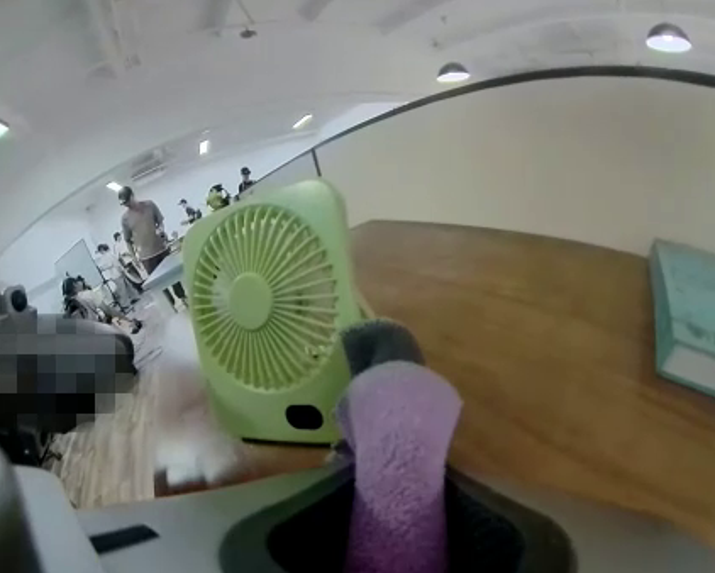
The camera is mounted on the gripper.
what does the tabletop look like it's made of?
it looks like it's made of wood, or something with a wood finish.
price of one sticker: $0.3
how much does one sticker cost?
one sticker costs $0.3.
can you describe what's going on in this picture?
a small green fan stands on a brown tabletop, with a fuzzy purple gripper finger right in front of it and a teal box-like object off to the right. in the background there's a big white room with ceiling lights and several people around.
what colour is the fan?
light green
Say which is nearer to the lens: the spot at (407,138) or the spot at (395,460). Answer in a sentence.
From the camera's viewpoint, the closer of the spot at (407,138) and the spot at (395,460) is the spot at (395,460).
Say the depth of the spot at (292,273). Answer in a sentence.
The spot at (292,273) appears at a camera distance of 15.0 centimeters.
